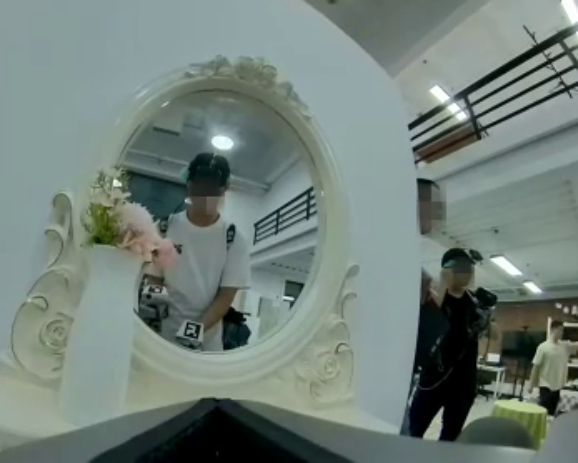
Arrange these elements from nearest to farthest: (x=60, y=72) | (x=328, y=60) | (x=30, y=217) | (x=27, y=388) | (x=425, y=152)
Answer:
(x=27, y=388) → (x=30, y=217) → (x=60, y=72) → (x=328, y=60) → (x=425, y=152)

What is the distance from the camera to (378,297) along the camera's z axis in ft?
2.058

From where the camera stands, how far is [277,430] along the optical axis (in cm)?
7.0

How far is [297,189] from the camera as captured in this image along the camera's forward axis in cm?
60.7

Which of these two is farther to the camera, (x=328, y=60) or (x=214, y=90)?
(x=328, y=60)

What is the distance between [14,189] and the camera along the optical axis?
0.256 m

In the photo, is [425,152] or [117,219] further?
[425,152]

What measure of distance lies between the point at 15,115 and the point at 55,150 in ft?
0.427

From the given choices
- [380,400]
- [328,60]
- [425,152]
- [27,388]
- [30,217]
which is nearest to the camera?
[27,388]

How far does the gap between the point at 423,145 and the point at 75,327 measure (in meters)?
3.916

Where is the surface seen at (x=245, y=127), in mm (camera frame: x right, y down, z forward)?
(-92, -248, 583)

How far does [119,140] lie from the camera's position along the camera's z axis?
1.223 feet

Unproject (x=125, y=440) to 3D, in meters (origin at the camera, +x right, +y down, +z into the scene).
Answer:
(-0.046, 0.064, 0.049)

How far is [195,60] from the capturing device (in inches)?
19.50

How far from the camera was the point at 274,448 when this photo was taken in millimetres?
61

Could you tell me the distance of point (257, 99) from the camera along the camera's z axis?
57.1cm

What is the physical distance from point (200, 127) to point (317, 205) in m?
0.314

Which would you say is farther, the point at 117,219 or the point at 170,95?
the point at 170,95

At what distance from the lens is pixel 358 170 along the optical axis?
0.688m

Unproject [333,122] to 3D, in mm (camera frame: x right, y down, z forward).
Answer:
(126, -289, 682)

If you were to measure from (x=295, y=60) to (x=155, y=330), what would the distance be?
0.763 metres

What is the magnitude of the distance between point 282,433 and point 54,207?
442 millimetres

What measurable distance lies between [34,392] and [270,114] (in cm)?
72.3
